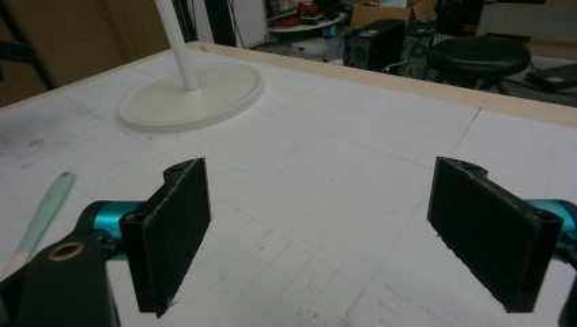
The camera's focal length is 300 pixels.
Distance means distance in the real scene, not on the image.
The spot at pixel [102, 224] and the spot at pixel [241, 131] sit about 28 centimetres from each other.
In this photo, of the spot at pixel [102, 224] and the spot at pixel [241, 131], the one closer to the camera is the spot at pixel [102, 224].
Comparing the spot at pixel [538, 235] and the spot at pixel [399, 91], the more distant object is the spot at pixel [399, 91].
Straight-line distance, the spot at pixel [538, 235] to the spot at pixel [26, 53]: 51 centimetres.
The camera is separated from the spot at pixel [236, 15] by 231 centimetres.
The 3D distance between the spot at pixel [572, 181] and the spot at pixel [236, 15] comes to 247 centimetres.
